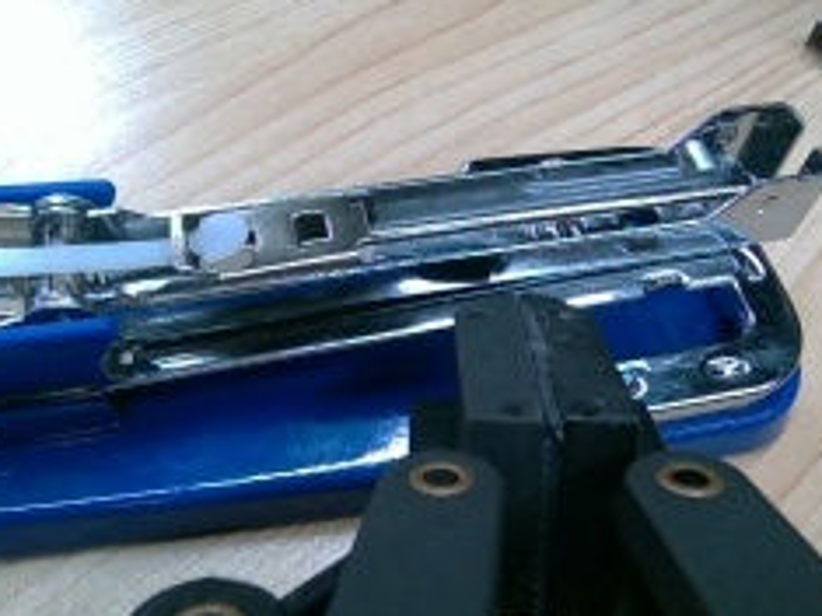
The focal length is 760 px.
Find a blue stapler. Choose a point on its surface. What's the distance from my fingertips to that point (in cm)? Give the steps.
Where the fingertips would meet: pixel (508, 363), depth ≈ 11.2 cm
Blue stapler: pixel (166, 365), depth ≈ 10.0 cm
Forward = object depth - fingertip depth = 10.0 - 11.2 = -1.2 cm
Right of the fingertips ≈ -4.6 cm
Down from the fingertips ≈ 0.0 cm
Total distance = √(forward² + right² + down²) = √((-1.2)² + (-4.6)² + 0.0²) = 4.8 cm
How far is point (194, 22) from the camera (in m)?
0.17
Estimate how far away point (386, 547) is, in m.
0.06
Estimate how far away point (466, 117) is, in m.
0.17
